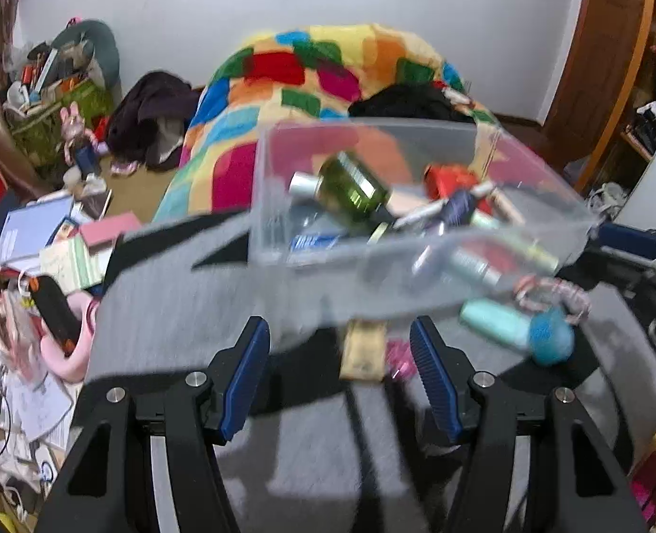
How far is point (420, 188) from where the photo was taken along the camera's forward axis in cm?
29.1

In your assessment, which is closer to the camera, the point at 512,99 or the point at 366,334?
the point at 366,334

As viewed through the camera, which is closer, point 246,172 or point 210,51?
point 246,172

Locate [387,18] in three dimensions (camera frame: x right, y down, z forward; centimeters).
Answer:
(31.7, -138.5, 117.5)

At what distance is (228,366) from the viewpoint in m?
0.086

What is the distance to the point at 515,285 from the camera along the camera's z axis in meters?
0.201

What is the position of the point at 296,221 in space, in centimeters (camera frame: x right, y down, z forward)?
(-2.8, -3.9, 25.5)

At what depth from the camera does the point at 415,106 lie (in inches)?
23.73

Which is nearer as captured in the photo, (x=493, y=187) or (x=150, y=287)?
(x=150, y=287)

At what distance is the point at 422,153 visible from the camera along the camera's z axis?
26.8 centimetres

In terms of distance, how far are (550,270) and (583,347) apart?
0.075 metres

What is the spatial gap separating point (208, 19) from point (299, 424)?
5.702 ft

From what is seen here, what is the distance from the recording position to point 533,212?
0.770ft

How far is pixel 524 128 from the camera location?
5.945 ft

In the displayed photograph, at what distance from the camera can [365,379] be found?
15.6cm

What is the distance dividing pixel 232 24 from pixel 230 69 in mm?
934

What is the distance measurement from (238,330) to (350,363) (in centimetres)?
7.5

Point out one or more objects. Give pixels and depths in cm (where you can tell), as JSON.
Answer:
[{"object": "clear bin", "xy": [417, 208]}, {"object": "green bottle", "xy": [350, 188], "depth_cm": 22.7}]
